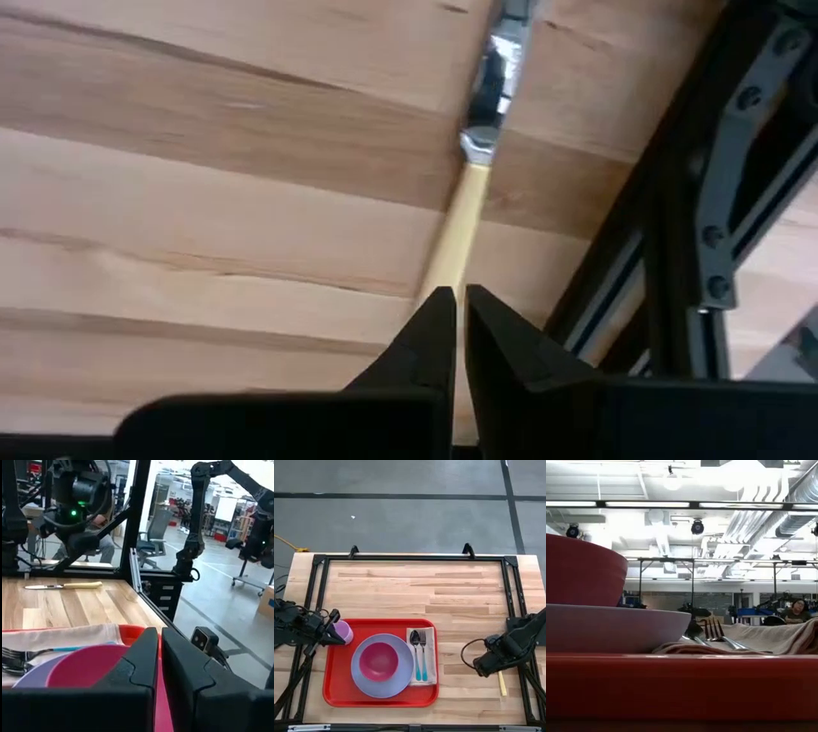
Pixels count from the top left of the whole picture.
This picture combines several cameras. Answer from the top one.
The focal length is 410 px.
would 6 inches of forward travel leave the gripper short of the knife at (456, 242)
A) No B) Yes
A
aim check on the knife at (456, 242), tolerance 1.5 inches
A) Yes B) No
A
